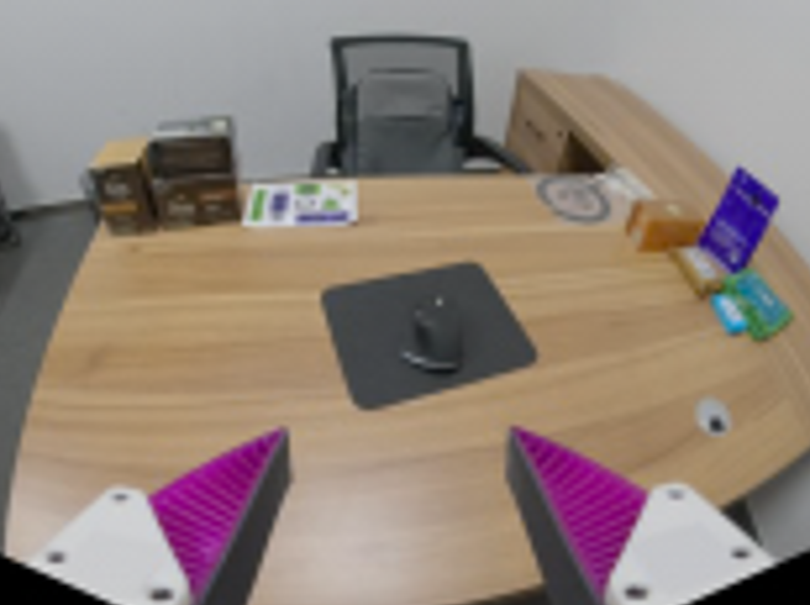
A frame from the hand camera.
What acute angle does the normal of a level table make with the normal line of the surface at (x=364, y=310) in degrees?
0°

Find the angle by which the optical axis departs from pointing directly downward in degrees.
43°

